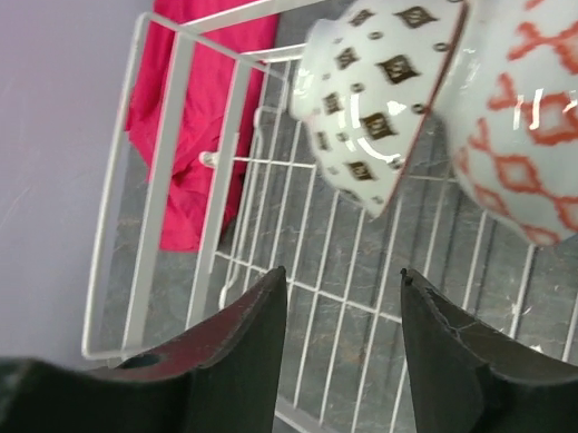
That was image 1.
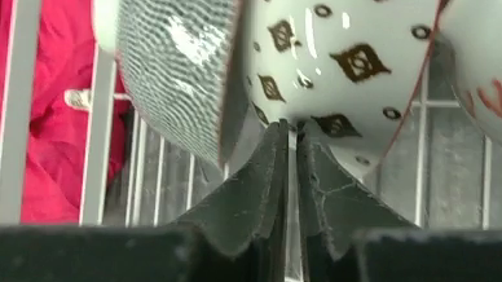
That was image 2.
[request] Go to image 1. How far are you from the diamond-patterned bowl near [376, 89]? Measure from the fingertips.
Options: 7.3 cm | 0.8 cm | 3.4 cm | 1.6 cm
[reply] 7.3 cm
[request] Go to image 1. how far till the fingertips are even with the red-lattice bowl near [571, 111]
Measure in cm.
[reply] 2.0 cm
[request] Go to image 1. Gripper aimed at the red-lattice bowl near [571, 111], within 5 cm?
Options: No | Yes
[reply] No
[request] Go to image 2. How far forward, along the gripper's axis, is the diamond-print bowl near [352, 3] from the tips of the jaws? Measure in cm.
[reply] 1.5 cm
